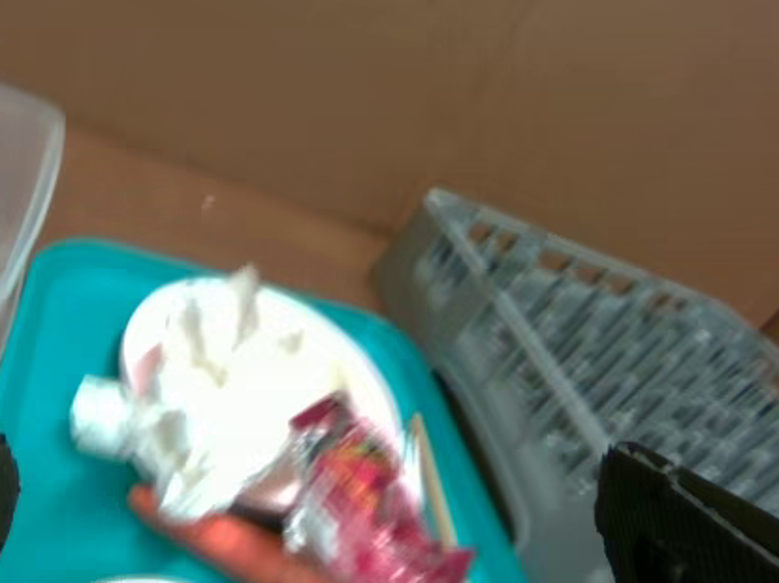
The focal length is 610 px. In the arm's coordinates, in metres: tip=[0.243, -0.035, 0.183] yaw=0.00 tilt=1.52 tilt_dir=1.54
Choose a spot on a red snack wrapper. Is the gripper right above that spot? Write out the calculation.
Red snack wrapper: at (354, 525)
Going straight down, the gripper lands: below the image
Offset right in the image ~ 0.103 m
Offset up in the image ~ 0.119 m
Image right, in the arm's axes = (cos(yaw), sin(yaw)) = (cos(0.00), sin(0.00)) = (1.000, 0.000)
Image up, in the arm's axes = (-sin(yaw), cos(yaw)) = (0.000, 1.000)
Move = offset right * image right + offset up * image up = 0.103 * (1.000, 0.000) + 0.119 * (0.000, 1.000) = (0.103, 0.119) m
Goal = tip + move = (0.243, -0.035) + (0.103, 0.119) = (0.346, 0.084) m
Distance to move = sqrt(0.103**2 + 0.119**2) = 0.157 m
Lined up (within 0.02 m)? 0.157 >= 0.02, so no
